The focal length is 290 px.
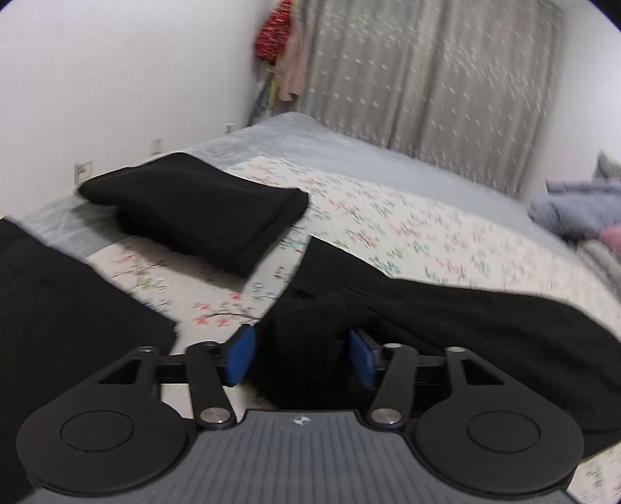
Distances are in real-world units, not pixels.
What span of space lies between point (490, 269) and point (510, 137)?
227.5cm

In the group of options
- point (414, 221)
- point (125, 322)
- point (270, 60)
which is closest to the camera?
point (125, 322)

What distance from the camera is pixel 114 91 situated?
33.43 inches

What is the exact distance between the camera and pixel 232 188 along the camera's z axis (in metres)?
0.358

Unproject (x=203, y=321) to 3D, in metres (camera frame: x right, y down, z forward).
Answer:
(-0.086, 0.051, 0.238)

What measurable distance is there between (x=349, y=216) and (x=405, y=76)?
2038mm

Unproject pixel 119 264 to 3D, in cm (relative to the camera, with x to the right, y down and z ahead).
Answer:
(-19.6, 0.1, 26.4)

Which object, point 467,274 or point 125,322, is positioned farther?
point 467,274

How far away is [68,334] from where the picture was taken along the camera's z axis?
151 millimetres

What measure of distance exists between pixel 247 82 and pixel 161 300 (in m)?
2.263

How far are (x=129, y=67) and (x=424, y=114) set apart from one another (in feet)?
6.928

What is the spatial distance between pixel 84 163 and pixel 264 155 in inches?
31.85

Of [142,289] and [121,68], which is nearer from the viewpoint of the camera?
[142,289]

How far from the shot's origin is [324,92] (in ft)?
6.787

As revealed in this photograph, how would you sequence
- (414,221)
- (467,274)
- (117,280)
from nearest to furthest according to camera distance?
(117,280)
(467,274)
(414,221)

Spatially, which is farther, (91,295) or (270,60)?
(270,60)

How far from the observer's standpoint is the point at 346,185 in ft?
2.034

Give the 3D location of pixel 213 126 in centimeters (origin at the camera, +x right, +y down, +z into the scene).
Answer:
(-61.1, -94.8, 174.8)

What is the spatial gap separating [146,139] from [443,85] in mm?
2170

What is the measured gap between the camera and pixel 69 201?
0.319 meters

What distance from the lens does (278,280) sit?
1.021ft

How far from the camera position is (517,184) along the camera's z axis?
1.974m

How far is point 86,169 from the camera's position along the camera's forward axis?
901 millimetres
